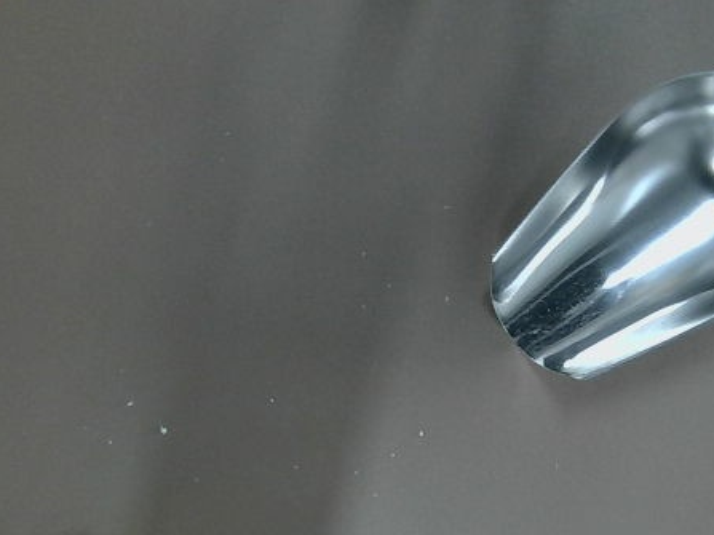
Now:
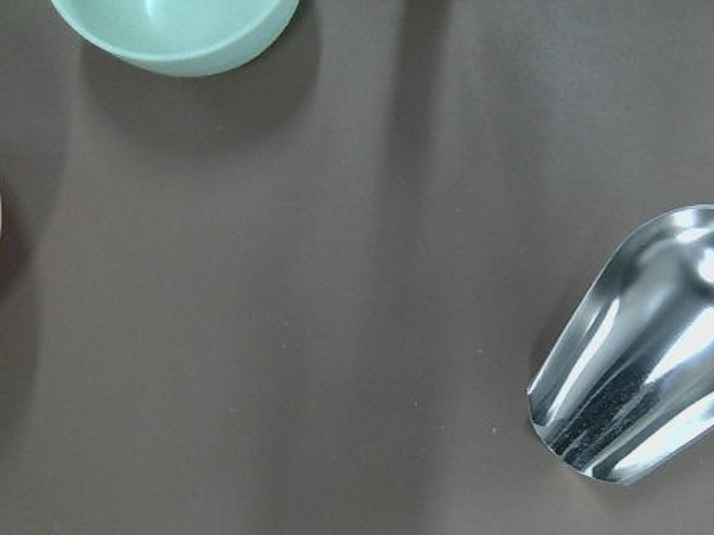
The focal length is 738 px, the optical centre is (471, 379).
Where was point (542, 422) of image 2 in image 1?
[499, 298]
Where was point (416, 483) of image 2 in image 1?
[348, 343]
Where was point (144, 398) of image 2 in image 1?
[46, 191]
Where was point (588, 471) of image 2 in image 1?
[541, 360]
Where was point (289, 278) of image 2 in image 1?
[239, 81]
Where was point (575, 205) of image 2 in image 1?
[584, 58]
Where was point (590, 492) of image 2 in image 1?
[540, 384]
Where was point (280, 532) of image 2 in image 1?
[185, 372]
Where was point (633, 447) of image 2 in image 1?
[594, 342]
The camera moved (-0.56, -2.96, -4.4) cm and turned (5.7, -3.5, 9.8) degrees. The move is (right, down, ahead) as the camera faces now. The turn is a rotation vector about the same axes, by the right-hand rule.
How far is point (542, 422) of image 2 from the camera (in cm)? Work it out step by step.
In image 1: (499, 298)
Lens distortion: small
Without the rotation = (499, 298) rotated by (-5.7, 3.5, -9.8) degrees = (536, 364)
Shift in y = 364 - 422 = -58 px
Pixels from centre = 364 - 379 = -15 px
Depth = (focal length * move down - pixels from centre * move ahead) / shift = (738 * (-2.96) - (-15) * (-4.4)) / (-58) = (-2184.48 - 66) / (-58) = -2250.48 / (-58) = 38.8 cm
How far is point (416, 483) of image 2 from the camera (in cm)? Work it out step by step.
In image 1: (348, 343)
Lens distortion: small
Without the rotation = (348, 343) rotated by (-5.7, 3.5, -9.8) degrees = (396, 434)
Shift in y = 434 - 483 = -49 px
Pixels from centre = 434 - 379 = 55 px
Depth = (focal length * move down - pixels from centre * move ahead) / shift = (738 * (-2.96) - 55 * (-4.4)) / (-49) = (-2184.48 - (-242)) / (-49) = -1942.48 / (-49) = 39.6 cm
